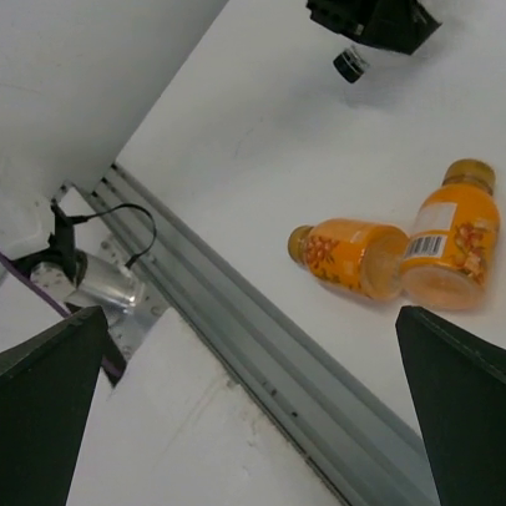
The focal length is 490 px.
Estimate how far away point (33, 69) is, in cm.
77.0
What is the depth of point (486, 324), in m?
0.373
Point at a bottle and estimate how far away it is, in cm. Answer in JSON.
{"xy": [445, 267], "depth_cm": 33.8}
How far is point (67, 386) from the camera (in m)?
0.120
